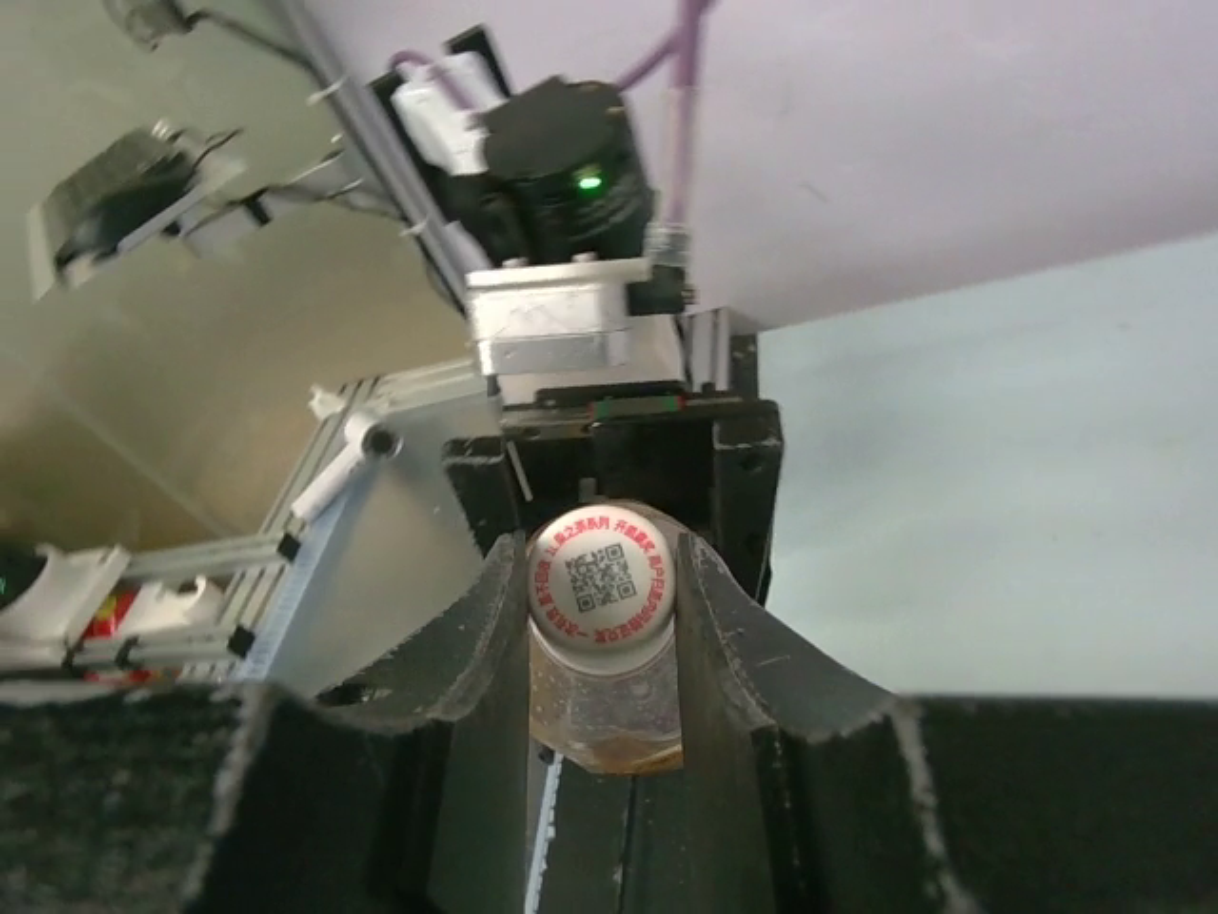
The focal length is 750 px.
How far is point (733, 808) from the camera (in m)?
0.064
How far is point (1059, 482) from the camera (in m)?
0.571
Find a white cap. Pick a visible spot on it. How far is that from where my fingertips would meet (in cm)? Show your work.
Where the fingertips would meet: at (611, 546), depth ~ 14.9 cm
White cap: at (602, 572), depth ~ 14.5 cm
Ahead = object depth - fingertip depth = 14.5 - 14.9 = -0.4 cm
Right of the fingertips ~ -0.2 cm
Down from the fingertips ~ 0.5 cm
Straight-line distance = sqrt(ahead**2 + right**2 + down**2) = sqrt((-0.4)**2 + (-0.2)**2 + 0.5**2) = 0.7 cm
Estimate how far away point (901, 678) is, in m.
0.514
